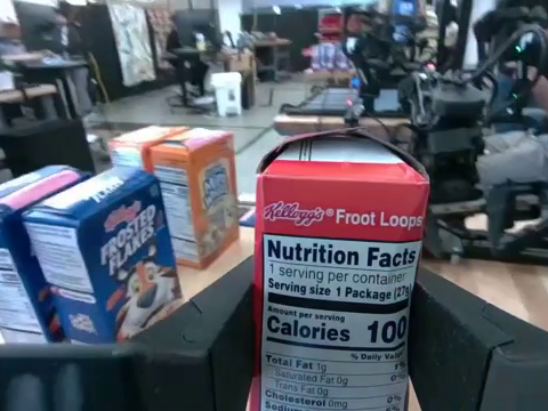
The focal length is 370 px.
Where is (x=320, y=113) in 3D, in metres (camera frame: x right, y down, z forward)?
(0.224, -0.439, 1.762)

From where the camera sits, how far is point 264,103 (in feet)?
19.832

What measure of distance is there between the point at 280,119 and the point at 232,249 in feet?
4.644

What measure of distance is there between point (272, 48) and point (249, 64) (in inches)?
16.78

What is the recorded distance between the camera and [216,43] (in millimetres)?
5671

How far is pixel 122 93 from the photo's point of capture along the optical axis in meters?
5.403

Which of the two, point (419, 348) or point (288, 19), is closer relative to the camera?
point (419, 348)

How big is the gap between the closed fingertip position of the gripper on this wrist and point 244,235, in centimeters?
32.1

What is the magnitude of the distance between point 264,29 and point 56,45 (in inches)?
109.63

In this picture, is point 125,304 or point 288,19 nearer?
point 125,304

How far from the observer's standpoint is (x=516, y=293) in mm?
523

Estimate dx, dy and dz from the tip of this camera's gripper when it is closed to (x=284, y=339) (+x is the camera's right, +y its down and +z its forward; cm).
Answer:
(-1.4, 1.1, -2.3)

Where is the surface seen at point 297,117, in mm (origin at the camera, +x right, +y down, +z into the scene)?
(114, -417, 1748)

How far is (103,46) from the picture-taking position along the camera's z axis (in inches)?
182.37

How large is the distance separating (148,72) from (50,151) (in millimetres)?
2687

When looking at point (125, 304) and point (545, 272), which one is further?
point (545, 272)

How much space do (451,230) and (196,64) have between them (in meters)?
5.889

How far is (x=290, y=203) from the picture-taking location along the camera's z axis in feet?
0.260

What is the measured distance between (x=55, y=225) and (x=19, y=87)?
12.873 ft

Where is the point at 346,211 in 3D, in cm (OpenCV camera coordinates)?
(1.5, 0.1, 7.8)

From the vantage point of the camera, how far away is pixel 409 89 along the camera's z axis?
27.79 inches

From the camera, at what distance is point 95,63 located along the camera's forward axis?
4.561 m

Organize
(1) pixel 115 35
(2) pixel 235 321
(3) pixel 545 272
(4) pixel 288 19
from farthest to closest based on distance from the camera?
1. (4) pixel 288 19
2. (1) pixel 115 35
3. (3) pixel 545 272
4. (2) pixel 235 321

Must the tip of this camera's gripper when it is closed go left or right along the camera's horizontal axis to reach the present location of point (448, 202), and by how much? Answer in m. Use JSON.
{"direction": "right", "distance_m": 0.189}

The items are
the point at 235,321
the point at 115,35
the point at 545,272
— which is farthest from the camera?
the point at 115,35

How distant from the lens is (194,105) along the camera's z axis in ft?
20.076

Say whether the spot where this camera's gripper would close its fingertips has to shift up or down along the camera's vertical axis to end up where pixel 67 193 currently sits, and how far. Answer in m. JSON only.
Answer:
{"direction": "up", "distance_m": 0.027}
